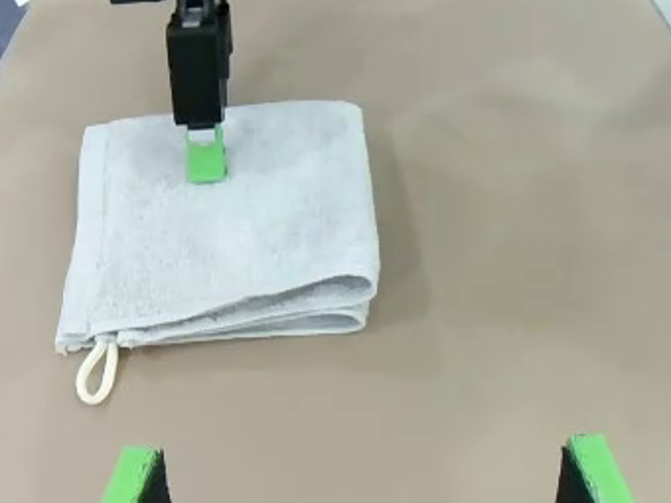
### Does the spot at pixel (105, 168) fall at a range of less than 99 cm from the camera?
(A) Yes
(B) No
(A)

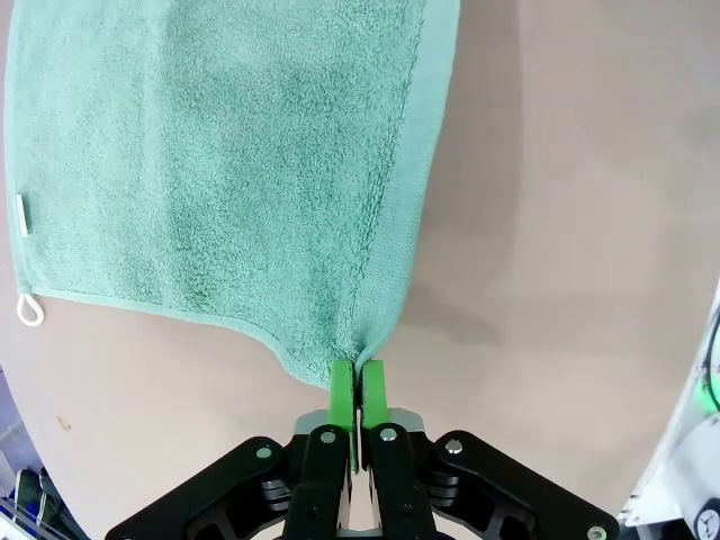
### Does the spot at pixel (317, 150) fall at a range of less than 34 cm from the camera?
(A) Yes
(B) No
(A)

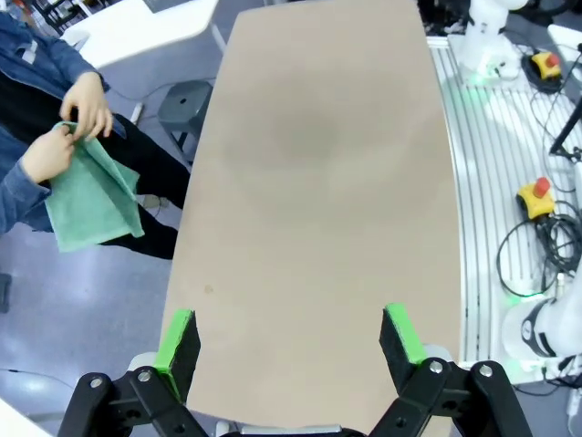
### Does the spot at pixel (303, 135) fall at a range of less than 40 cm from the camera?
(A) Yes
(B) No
(B)

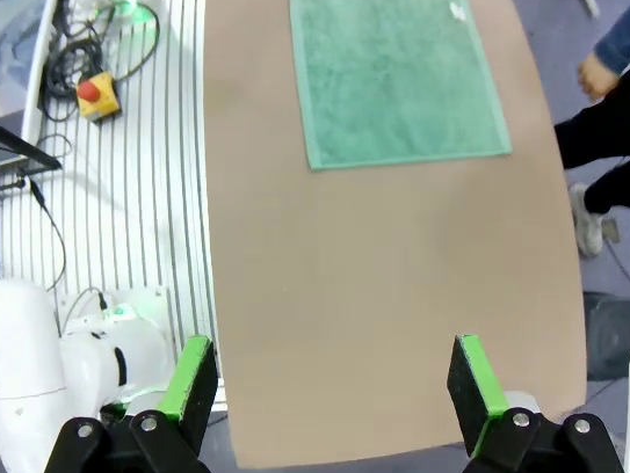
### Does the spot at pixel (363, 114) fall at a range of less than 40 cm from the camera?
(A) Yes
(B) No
(B)

